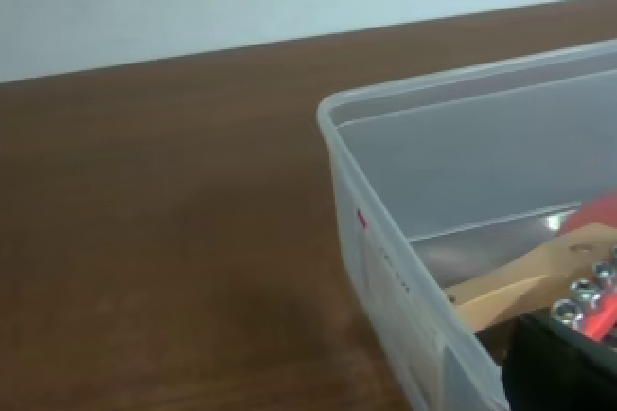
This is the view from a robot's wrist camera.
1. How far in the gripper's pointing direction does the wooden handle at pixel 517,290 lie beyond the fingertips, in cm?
15.4 centimetres or so.
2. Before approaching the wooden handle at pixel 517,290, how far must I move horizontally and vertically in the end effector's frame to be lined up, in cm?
Move the gripper 14.0 centimetres to the right and 12.0 centimetres down.
